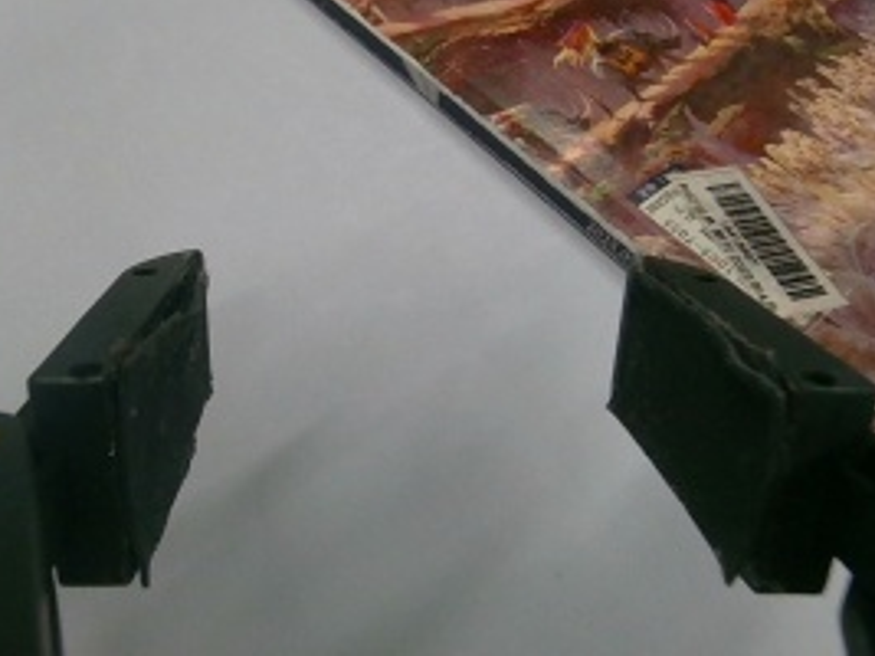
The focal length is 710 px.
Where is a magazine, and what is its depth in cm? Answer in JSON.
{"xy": [732, 54], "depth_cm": 18.9}
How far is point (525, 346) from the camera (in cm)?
13.7
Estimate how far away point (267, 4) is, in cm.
19.8
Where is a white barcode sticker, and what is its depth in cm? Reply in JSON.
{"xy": [709, 205], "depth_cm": 15.5}
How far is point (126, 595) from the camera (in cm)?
10.6
